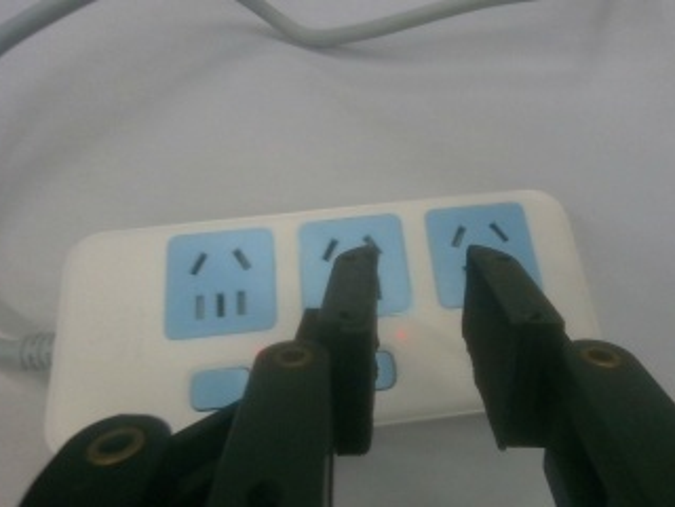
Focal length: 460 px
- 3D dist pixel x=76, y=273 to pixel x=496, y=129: 0.170 m
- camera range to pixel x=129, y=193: 0.195 m
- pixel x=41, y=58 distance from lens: 0.222 m
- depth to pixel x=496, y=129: 0.197 m
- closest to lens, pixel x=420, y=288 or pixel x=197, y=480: pixel x=197, y=480
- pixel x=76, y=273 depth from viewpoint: 0.152 m
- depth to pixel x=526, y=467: 0.150 m
